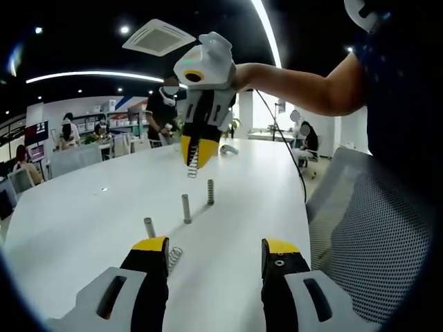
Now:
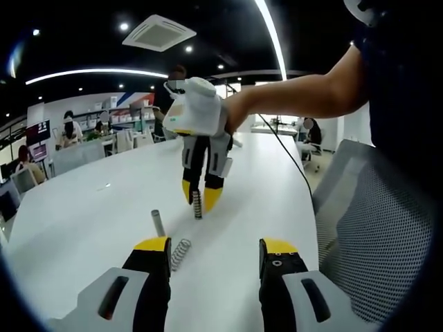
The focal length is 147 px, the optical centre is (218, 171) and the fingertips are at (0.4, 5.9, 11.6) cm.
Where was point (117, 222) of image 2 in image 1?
[112, 227]
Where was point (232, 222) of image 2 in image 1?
[227, 227]
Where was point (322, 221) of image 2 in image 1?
[316, 230]
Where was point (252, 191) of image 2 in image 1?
[247, 196]
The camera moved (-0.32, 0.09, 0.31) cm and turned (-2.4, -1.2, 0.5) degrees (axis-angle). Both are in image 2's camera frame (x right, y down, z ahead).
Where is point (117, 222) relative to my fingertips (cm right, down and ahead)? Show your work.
In image 1: (112, 227)
Lens distortion: too large to triangulate
Depth ~ 22.7 cm
Right of the camera ~ -20.2 cm
Down from the camera ~ 10.2 cm
From the fingertips = (right, down, depth) - fingertips = (-20.2, 10.2, 22.7) - (0.4, 5.9, 11.6) = (-20.6, 4.3, 11.1) cm
Between the fingers? no
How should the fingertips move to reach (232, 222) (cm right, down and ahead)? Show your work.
In image 1: (227, 227)
Lens distortion: small
Without the rotation = (227, 227) rotated by (2.4, 1.2, -0.5) degrees = (230, 220)
Disparity in x = 230 - 232 = -2 px, too small to triangulate
Depth ~ 24.5 cm
Right of the camera ~ 2.5 cm
Down from the camera ~ 9.0 cm
From the fingertips = (right, down, depth) - fingertips = (2.5, 9.0, 24.5) - (0.4, 5.9, 11.6) = (2.1, 3.1, 12.9) cm
Between the fingers? no
